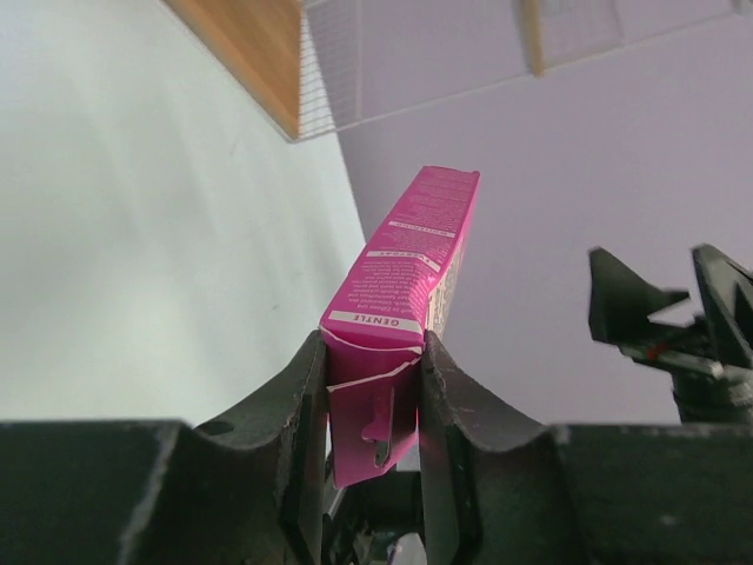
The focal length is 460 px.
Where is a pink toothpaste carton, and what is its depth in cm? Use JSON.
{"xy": [406, 277], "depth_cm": 14.8}
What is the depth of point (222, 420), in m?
0.08
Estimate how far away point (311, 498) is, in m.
0.09
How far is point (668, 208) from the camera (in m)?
0.61
